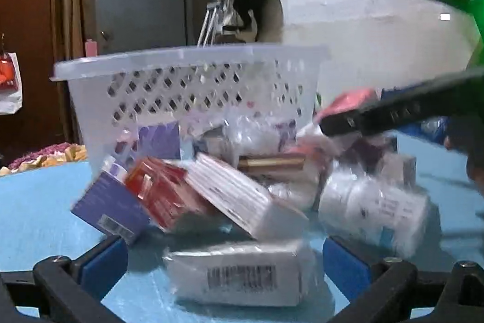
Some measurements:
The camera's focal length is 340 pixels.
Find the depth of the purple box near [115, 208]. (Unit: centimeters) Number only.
21.8
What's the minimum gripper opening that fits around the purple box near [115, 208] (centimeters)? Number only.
4.8
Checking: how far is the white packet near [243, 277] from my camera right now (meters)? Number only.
0.156
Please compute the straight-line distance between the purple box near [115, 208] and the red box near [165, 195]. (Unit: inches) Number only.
1.7
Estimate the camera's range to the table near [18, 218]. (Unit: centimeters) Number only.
27.5
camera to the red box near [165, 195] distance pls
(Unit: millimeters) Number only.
203
